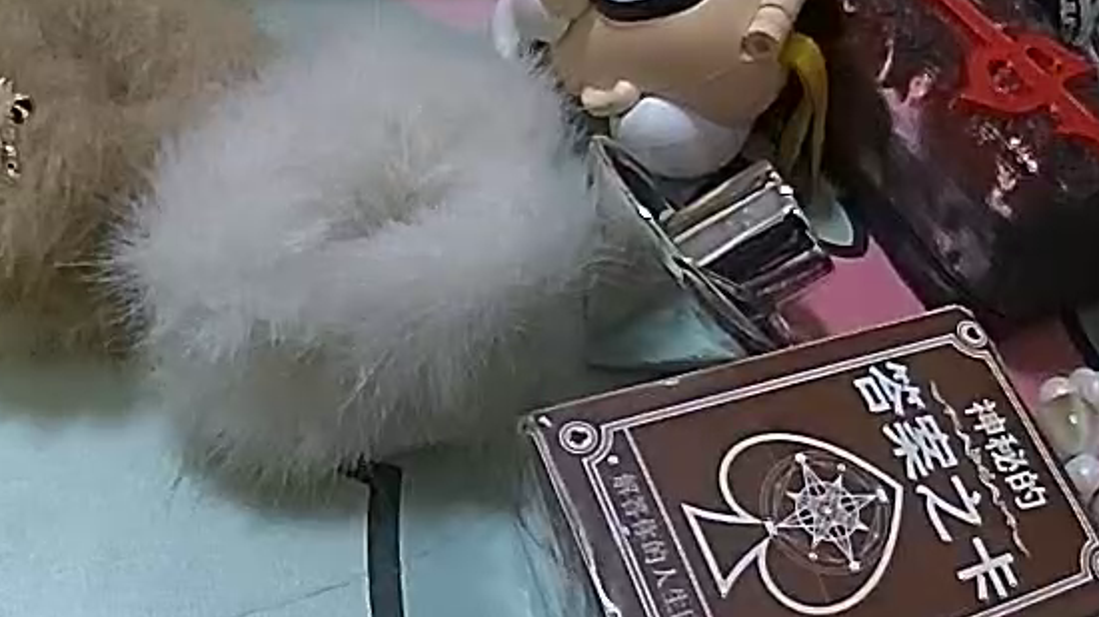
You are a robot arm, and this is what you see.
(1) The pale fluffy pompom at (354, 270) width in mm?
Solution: Approximately 51 millimetres.
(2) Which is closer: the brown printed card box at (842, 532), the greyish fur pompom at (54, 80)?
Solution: The brown printed card box.
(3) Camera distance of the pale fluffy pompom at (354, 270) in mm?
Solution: Approximately 123 millimetres.
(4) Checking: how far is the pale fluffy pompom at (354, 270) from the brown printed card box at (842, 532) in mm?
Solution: Approximately 54 millimetres.
